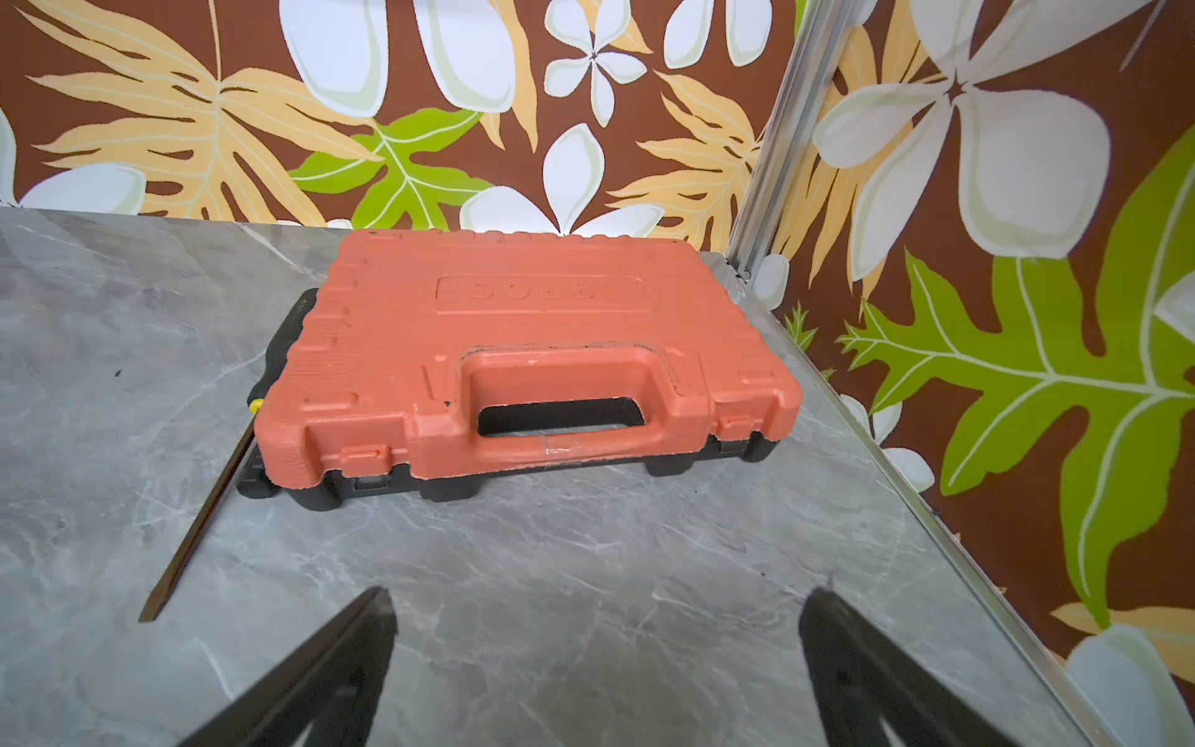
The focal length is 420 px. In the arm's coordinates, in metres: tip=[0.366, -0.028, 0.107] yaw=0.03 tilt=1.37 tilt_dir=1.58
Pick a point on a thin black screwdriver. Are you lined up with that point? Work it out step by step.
Thin black screwdriver: pixel (193, 530)
Going straight down, the gripper lands at: (566, 742)
Offset right in the image ≈ -0.171 m
Offset up in the image ≈ 0.061 m
Image right, in the arm's axes = (cos(yaw), sin(yaw)) = (cos(0.03), sin(0.03)) = (1.000, 0.030)
Image up, in the arm's axes = (-sin(yaw), cos(yaw)) = (-0.030, 1.000)
Move = offset right × image right + offset up × image up = -0.171 × (1.000, 0.030) + 0.061 × (-0.030, 1.000) = (-0.173, 0.056) m
New position = tip + move = (0.366, -0.028) + (-0.173, 0.056) = (0.193, 0.028) m
Distance to move = √((-0.173)² + 0.056²) = 0.182 m
Lined up (within 0.02 m)? 0.182 ≥ 0.02, so no
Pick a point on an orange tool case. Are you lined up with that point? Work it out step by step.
Orange tool case: pixel (516, 361)
Going straight down, the gripper lands at: (566, 742)
Offset right in the image ≈ -0.038 m
Offset up in the image ≈ 0.130 m
Image right, in the arm's axes = (cos(yaw), sin(yaw)) = (cos(0.03), sin(0.03)) = (1.000, 0.030)
Image up, in the arm's axes = (-sin(yaw), cos(yaw)) = (-0.030, 1.000)
Move = offset right × image right + offset up × image up = -0.038 × (1.000, 0.030) + 0.130 × (-0.030, 1.000) = (-0.042, 0.129) m
New position = tip + move = (0.366, -0.028) + (-0.042, 0.129) = (0.324, 0.101) m
Distance to move = √((-0.042)² + 0.129²) = 0.136 m
Lined up (within 0.02 m)? 0.136 ≥ 0.02, so no
